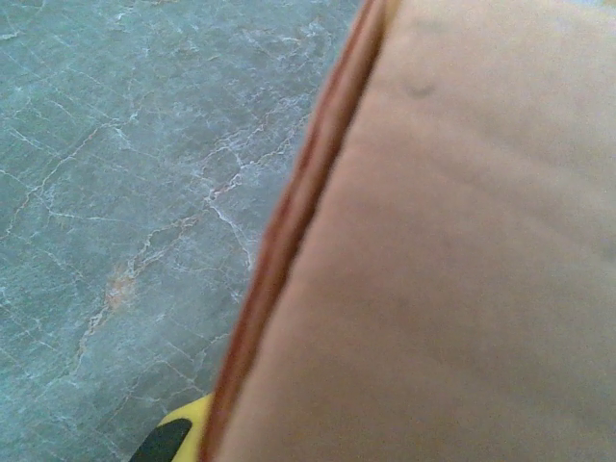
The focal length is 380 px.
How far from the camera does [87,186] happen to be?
17.5cm

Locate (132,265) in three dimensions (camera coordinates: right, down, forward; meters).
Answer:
(-0.077, 0.015, 0.170)

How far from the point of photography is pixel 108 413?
144 millimetres

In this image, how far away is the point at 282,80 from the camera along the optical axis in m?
0.264

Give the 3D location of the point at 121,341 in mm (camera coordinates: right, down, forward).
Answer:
(-75, 45, 156)

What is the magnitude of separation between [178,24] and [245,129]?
0.084 metres

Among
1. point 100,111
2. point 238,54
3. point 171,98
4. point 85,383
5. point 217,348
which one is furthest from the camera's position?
point 238,54

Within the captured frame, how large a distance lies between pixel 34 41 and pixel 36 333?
0.487 feet

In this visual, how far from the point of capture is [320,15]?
1.043 feet

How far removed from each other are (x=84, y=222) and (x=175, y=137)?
2.66 inches

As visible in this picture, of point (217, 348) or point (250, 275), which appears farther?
point (250, 275)

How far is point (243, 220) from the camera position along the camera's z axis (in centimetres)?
20.4

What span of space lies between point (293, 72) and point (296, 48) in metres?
0.028

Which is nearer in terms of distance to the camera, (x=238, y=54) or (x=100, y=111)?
(x=100, y=111)

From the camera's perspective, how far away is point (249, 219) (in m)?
0.207

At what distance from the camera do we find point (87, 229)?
0.167 m

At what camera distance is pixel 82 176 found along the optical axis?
0.576 ft

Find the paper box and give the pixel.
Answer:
(462,269)
